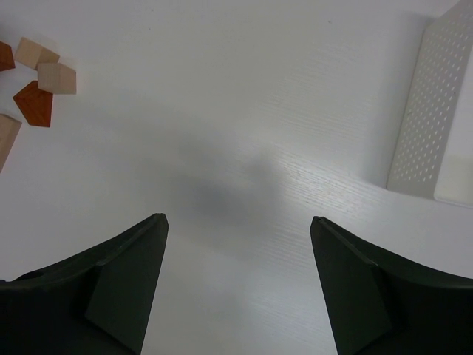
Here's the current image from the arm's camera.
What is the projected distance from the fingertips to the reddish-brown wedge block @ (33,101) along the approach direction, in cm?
about 22.8cm
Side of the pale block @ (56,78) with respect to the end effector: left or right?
left
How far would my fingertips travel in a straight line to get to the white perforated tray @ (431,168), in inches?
about 8.5in
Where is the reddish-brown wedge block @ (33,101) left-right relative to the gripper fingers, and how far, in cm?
left by 25.2cm
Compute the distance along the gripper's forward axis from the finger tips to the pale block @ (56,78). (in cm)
about 24.0cm
